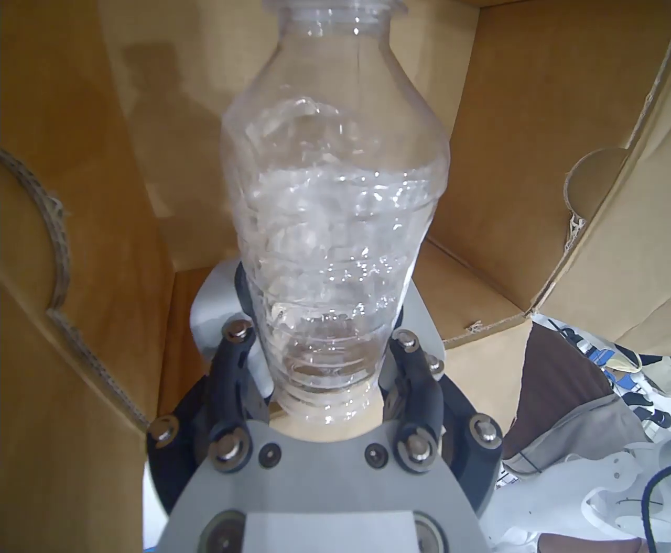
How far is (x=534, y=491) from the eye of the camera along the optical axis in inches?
14.15

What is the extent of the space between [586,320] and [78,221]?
34.3 cm

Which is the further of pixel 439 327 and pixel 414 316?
pixel 439 327

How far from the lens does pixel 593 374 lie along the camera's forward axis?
1.933 feet

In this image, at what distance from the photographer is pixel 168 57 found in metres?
0.153

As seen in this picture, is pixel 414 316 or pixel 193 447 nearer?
pixel 193 447

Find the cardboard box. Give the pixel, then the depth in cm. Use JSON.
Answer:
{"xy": [525, 157], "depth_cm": 19.8}

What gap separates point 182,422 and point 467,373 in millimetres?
199

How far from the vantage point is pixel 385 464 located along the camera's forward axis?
5.8 cm

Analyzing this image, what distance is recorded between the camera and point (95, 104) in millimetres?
118

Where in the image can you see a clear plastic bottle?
(336, 210)

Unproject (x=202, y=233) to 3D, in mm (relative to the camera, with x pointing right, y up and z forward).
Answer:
(-114, 42, 228)

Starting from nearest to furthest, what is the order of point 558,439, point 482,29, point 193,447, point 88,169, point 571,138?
1. point 193,447
2. point 88,169
3. point 571,138
4. point 482,29
5. point 558,439

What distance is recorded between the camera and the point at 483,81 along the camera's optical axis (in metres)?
0.214

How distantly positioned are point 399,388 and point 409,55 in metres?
0.266

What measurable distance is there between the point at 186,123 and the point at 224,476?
21.6 cm

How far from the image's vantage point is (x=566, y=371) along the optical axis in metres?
0.625

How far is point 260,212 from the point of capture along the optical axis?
75 mm

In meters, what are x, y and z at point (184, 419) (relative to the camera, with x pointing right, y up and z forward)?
(-0.044, -0.044, 0.076)
